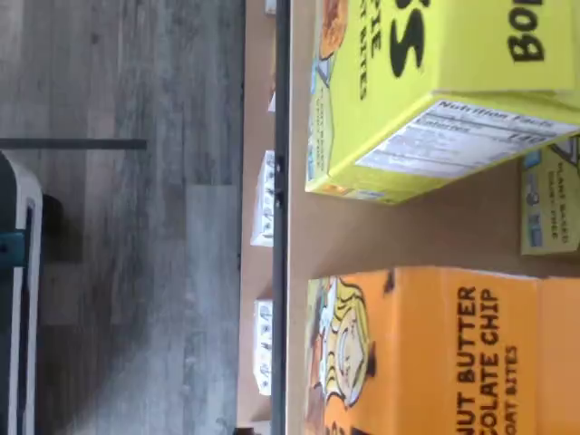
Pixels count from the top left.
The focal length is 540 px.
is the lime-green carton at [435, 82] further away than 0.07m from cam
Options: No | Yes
Yes

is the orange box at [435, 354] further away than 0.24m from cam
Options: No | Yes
No

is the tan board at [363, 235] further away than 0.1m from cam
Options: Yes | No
Yes

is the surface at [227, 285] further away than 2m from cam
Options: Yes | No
No

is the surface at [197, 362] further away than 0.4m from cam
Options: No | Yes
Yes

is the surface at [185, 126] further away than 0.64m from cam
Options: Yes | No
Yes

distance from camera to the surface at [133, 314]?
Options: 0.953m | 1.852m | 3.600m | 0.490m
0.953m

